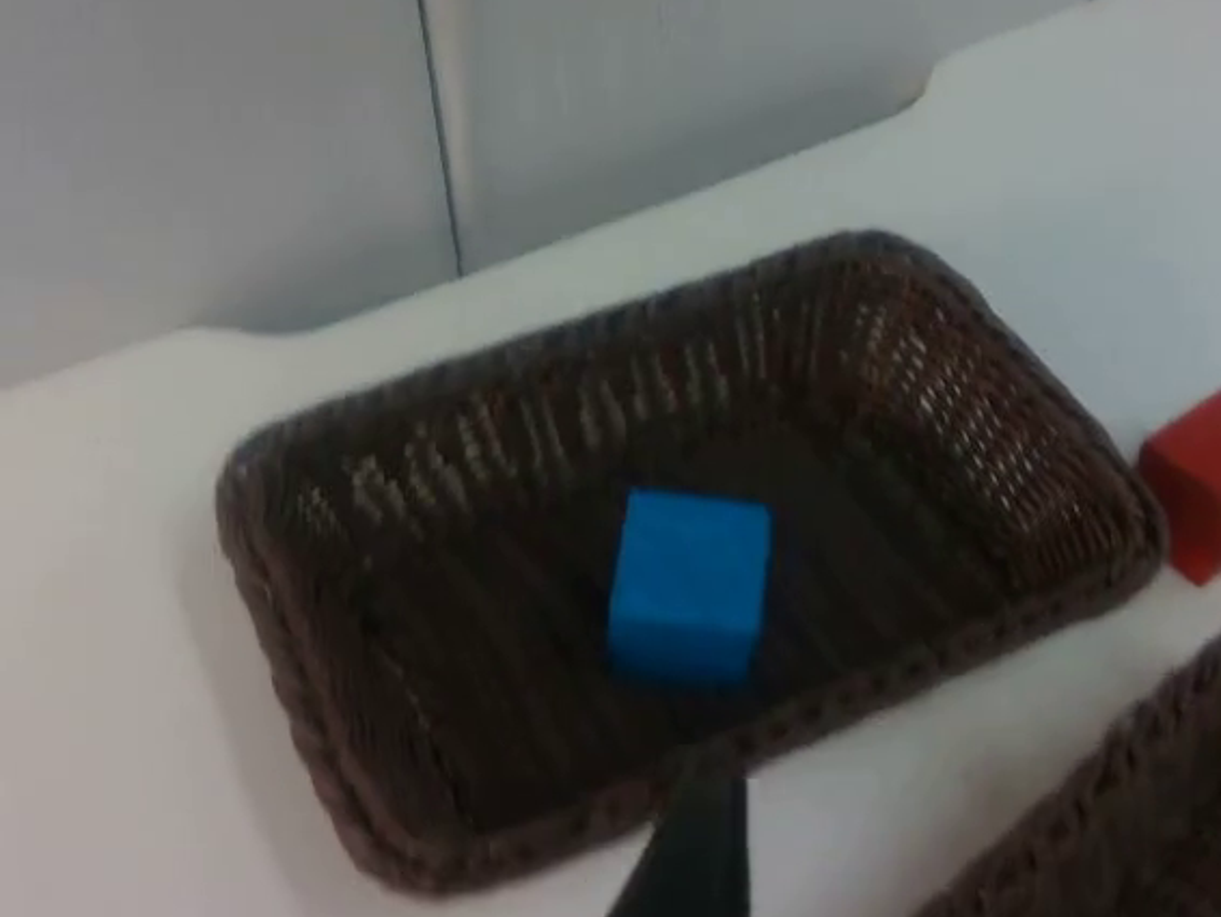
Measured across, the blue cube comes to 4.9 cm.
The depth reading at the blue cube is 43.8 cm.
